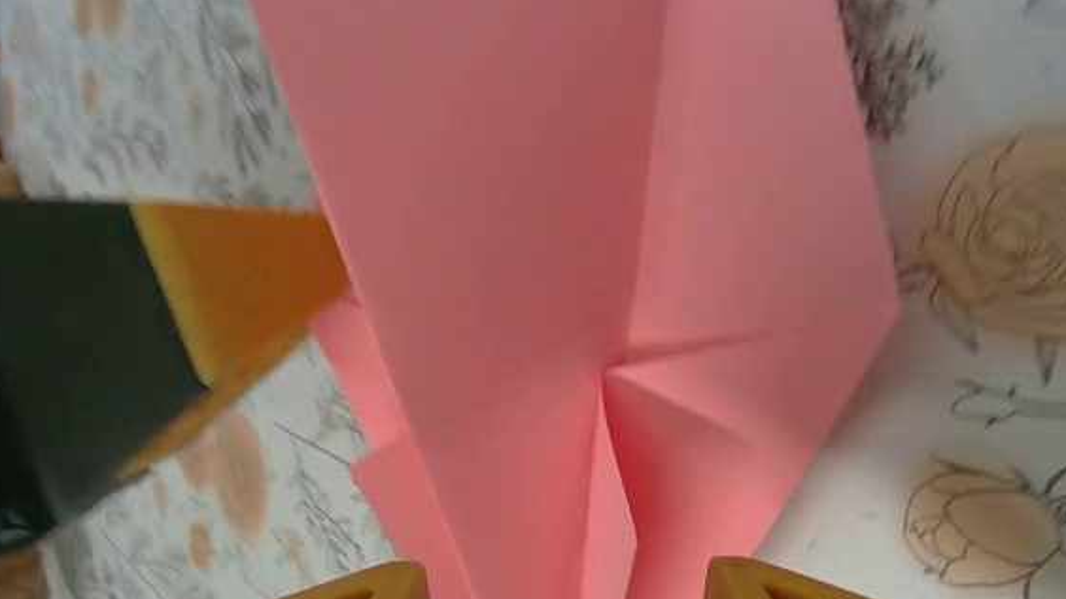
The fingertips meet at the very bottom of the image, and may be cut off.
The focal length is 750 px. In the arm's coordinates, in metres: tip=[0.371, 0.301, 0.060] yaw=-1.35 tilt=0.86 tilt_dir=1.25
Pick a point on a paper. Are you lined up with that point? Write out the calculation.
Paper: at (571, 99)
Going straight down, the gripper lands at: (743, 521)
Error right in the image ≈ -0.019 m
Error up in the image ≈ 0.069 m
Image right, in the arm's axes = (cos(yaw), sin(yaw)) = (cos(-1.35), sin(-1.35)) = (0.219, -0.976)
Image up, in the arm's axes = (-sin(yaw), cos(yaw)) = (0.976, 0.219)
Move = error right × image right + error up × image up = -0.019 × (0.219, -0.976) + 0.069 × (0.976, 0.219) = (0.063, 0.034) m
Goal = tip + move = (0.371, 0.301) + (0.063, 0.034) = (0.434, 0.335) m
Length of the move = √(0.063² + 0.034²) = 0.072 m
Lined up (within 0.02 m)? 0.072 ≥ 0.02, so no
